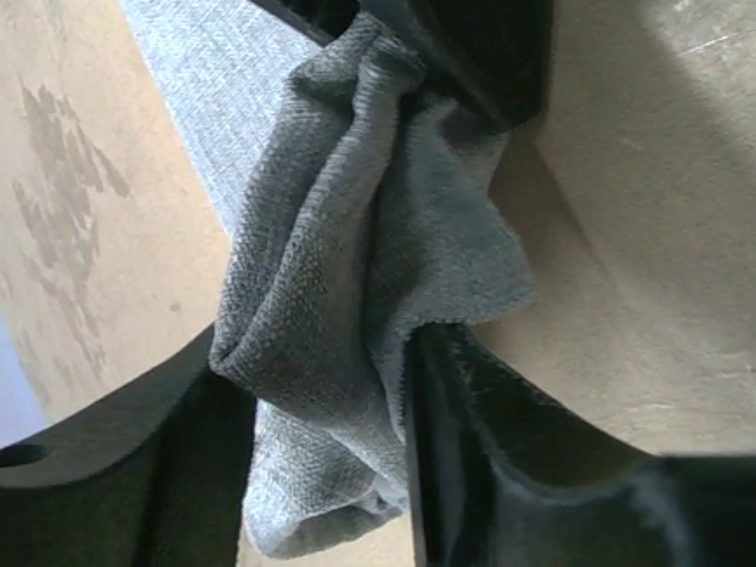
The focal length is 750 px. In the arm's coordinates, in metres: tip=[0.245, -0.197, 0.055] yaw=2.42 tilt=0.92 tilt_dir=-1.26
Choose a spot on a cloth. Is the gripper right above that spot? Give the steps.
Cloth: at (364, 234)
Where the gripper would land: (490, 244)
Gap right in the image ≈ 0.014 m (measured parallel to the ground, though from here the point appears left of the landing spot)
Gap up in the image ≈ 0.024 m
Image right, in the arm's axes = (cos(yaw), sin(yaw)) = (cos(2.42), sin(2.42)) = (-0.751, 0.661)
Image up, in the arm's axes = (-sin(yaw), cos(yaw)) = (-0.661, -0.751)
Move = gap right * image right + gap up * image up = 0.014 * (-0.751, 0.661) + 0.024 * (-0.661, -0.751) = (-0.026, -0.009) m
Target = tip + move = (0.245, -0.197) + (-0.026, -0.009) = (0.219, -0.206) m
Length of the move = sqrt((-0.026)^2 + (-0.009)^2) = 0.028 m
Lined up (within 0.02 m)? 0.028 >= 0.02, so no
